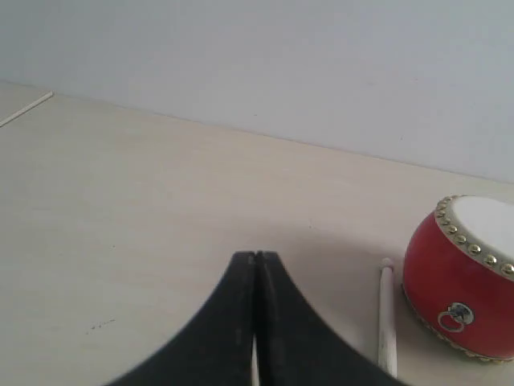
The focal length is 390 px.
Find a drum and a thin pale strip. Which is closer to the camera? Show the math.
Drum: pixel (462, 281), depth ≈ 32.4 cm
Thin pale strip: pixel (26, 108), depth ≈ 61.4 cm
Comparison: 32.4 < 61.4
Closer: drum
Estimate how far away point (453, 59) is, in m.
0.601
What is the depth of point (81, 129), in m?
0.592
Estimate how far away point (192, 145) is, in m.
0.607
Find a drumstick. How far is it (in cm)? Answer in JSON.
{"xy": [387, 322], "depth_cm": 36.8}
